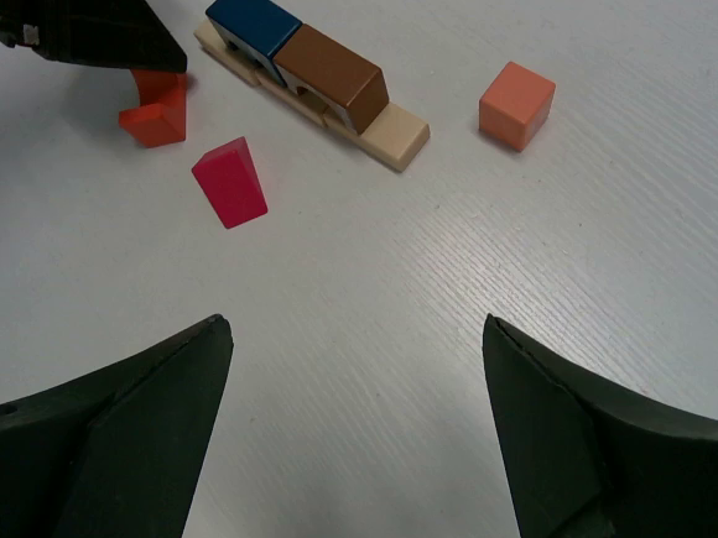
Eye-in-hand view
The blue block at [254, 25] doesn't move. Which direction in the frame, up or down, does the red block at [225, 175] have to travel to reach it? Answer: Up.
Moving left or right — which one takes the gripper away from the red-orange block at [515, 105]? Answer: Left.
left or right: which way should the red block at [225, 175] move to be centred horizontally in the shot? Answer: Right.
Based on the image, should the gripper go left or right to approach the blue block at [254, 25]? Answer: Left.
